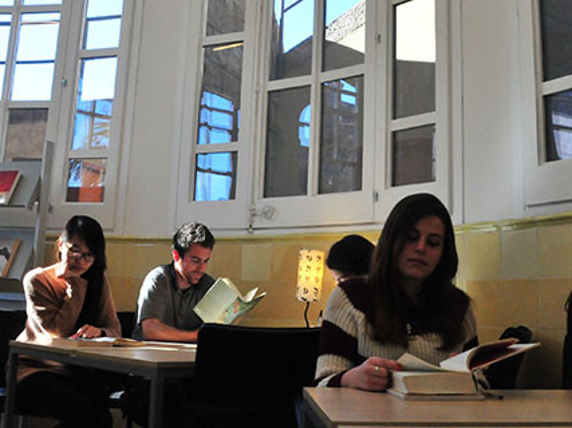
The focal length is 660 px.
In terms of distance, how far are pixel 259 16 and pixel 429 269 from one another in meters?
2.77

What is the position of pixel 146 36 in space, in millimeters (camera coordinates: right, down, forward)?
(-919, -1174, 4377)

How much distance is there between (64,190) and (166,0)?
1.42 meters

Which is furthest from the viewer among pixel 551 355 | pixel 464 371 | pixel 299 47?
pixel 299 47

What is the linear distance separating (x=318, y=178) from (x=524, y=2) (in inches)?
56.2

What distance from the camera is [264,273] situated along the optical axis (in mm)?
3803

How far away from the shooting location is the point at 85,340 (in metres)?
2.64

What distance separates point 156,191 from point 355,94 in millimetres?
1412

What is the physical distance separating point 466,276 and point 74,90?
2867 mm

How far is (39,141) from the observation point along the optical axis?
4459 millimetres

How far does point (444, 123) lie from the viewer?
10.7ft

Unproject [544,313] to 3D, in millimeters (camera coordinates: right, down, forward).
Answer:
(1034, 399, 2613)

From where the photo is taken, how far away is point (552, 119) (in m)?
2.76

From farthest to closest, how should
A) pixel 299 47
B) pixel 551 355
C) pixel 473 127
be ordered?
1. pixel 299 47
2. pixel 473 127
3. pixel 551 355

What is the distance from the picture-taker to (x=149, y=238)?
412 cm

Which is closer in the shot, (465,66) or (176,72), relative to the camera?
(465,66)

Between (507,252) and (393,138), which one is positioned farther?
(393,138)

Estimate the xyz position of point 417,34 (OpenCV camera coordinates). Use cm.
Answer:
(70, -96, 349)

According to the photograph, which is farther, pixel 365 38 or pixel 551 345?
pixel 365 38

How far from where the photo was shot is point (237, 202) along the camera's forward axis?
3959mm

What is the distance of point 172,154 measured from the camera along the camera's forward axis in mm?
4186

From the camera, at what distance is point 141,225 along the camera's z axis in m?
4.17

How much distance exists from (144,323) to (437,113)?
1746 mm
